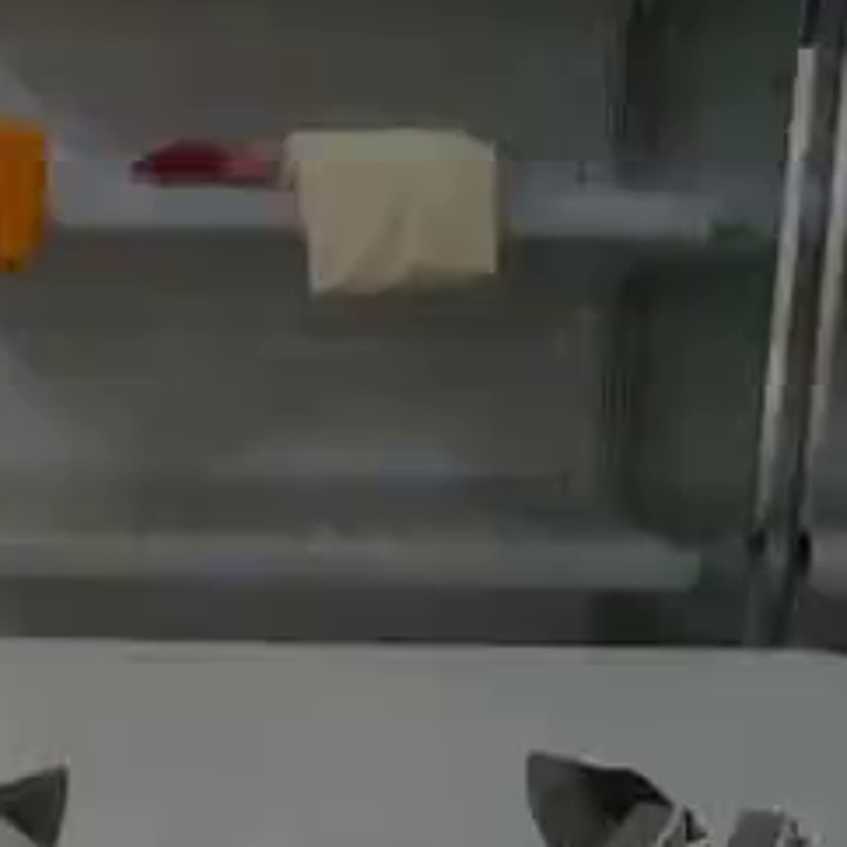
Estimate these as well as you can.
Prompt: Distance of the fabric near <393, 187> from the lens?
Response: 114.2 centimetres.

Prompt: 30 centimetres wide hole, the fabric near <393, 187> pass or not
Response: Yep.

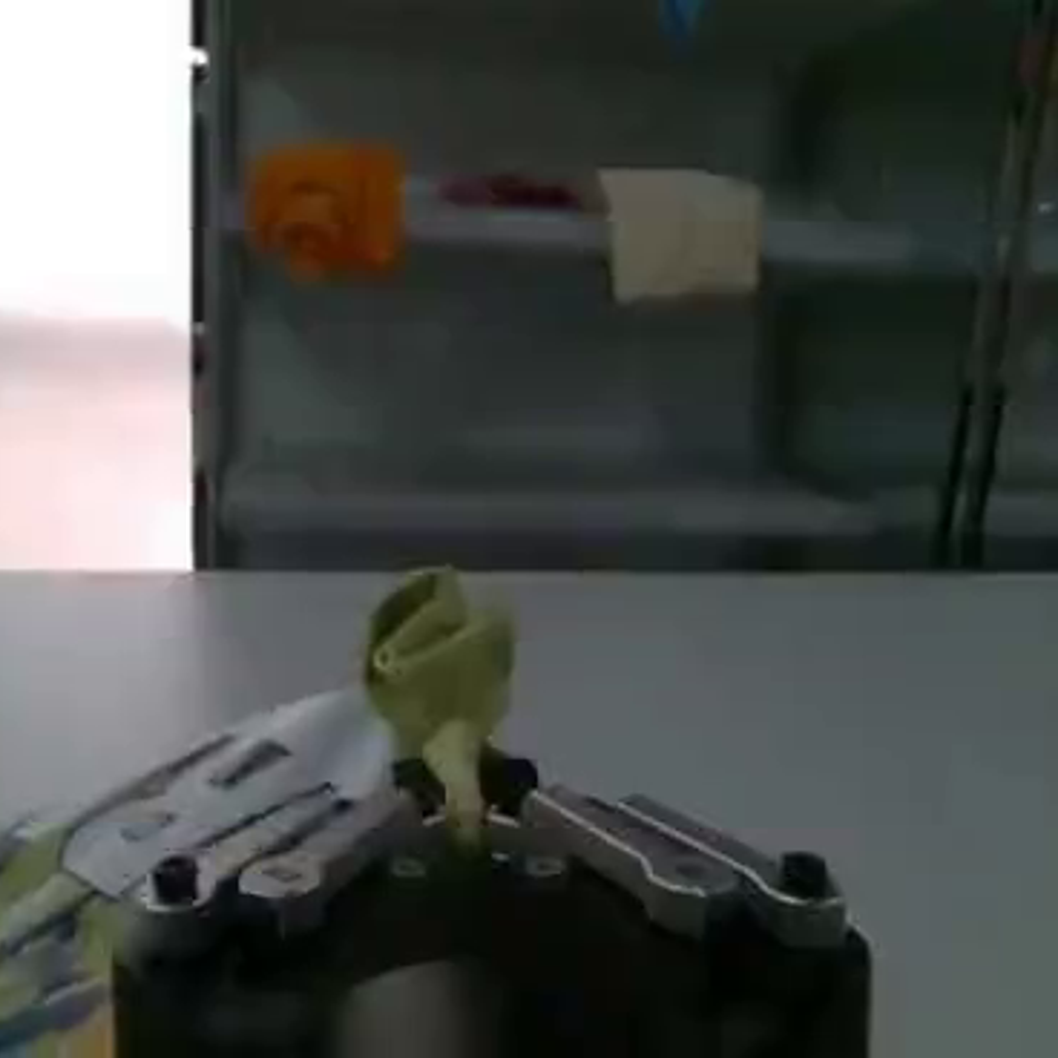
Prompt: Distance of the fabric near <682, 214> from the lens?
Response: 117.2 centimetres.

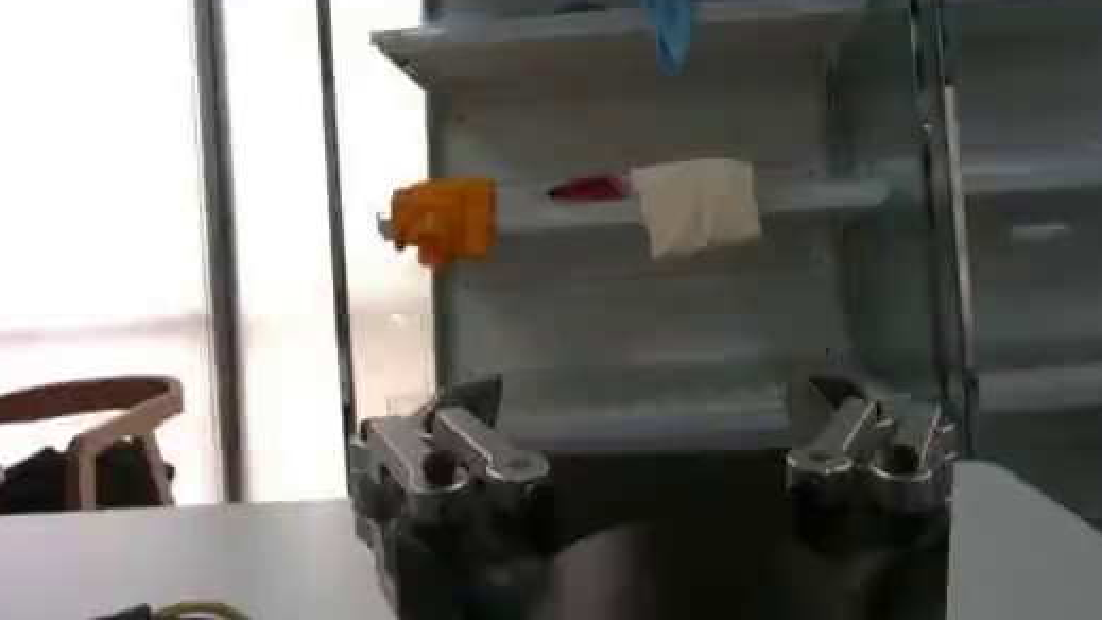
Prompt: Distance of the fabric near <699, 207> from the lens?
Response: 119.1 centimetres.

